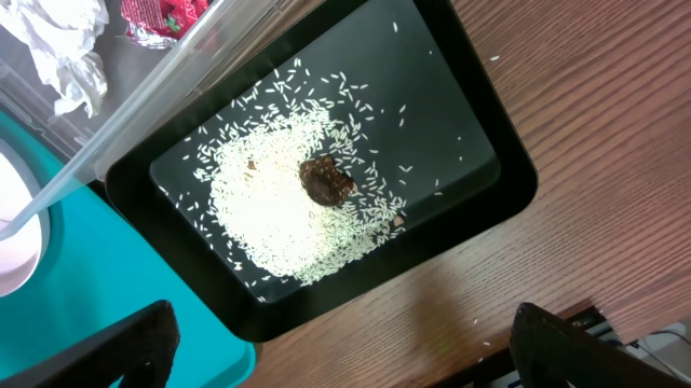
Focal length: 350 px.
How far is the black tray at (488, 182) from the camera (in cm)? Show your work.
Physical size ≈ 19.7 cm
Edges: (257, 56), (375, 285)
Size in the image = √((375 − 257)² + (285 − 56)²) = 258 px
Depth = focal length × physical size / size in the image = 350 × 19.7 / 258 = 26.7 cm
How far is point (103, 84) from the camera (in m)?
0.25
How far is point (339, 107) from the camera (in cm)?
26.3
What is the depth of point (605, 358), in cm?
6.4
